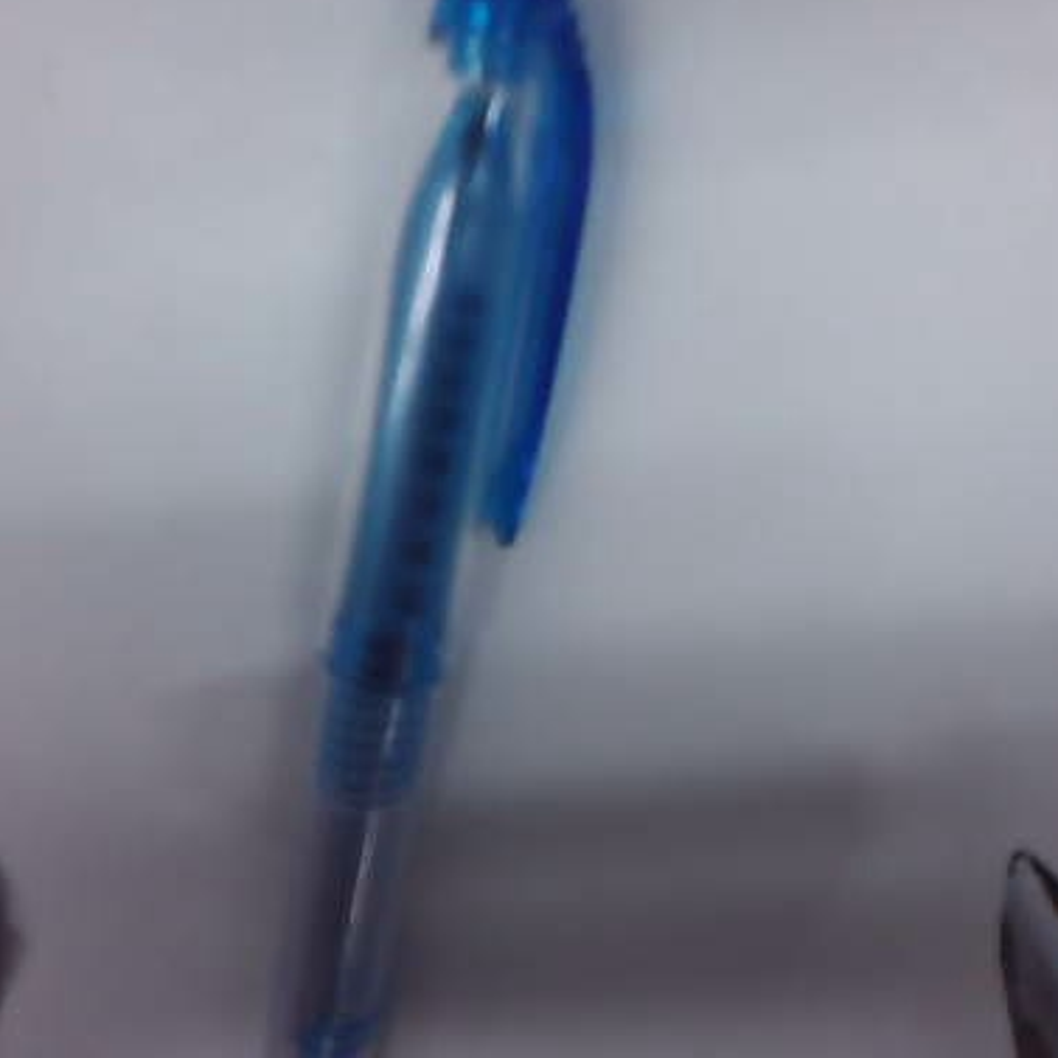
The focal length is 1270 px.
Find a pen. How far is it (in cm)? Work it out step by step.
Pixel: (408, 638)
Edge pixels: (364, 466), (531, 493)
Apparent size = √((531 - 364)² + (493 - 466)²) = 169 px
Actual size ≈ 1.6 cm
Distance = focal length · actual size / apparent size = 1270 · 1.6 / 169 = 12.0 cm
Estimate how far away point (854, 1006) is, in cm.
13.5
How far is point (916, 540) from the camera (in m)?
0.125
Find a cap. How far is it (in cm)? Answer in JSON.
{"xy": [503, 189], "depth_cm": 11.0}
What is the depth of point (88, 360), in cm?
12.8
